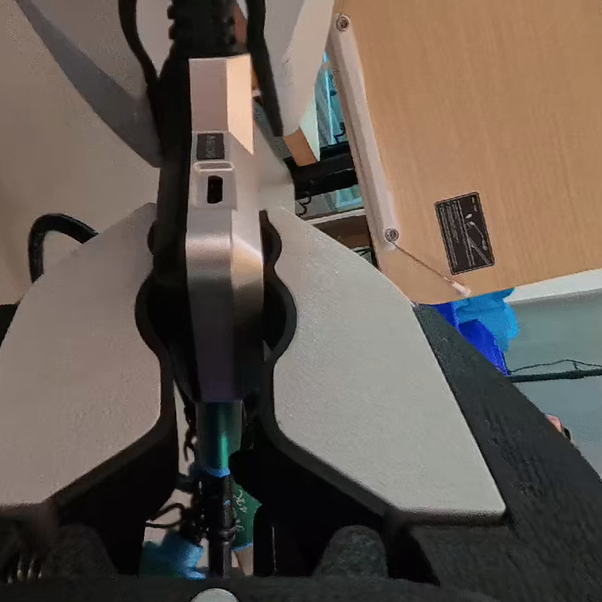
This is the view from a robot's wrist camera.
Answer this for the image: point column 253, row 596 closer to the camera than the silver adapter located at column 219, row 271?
Yep
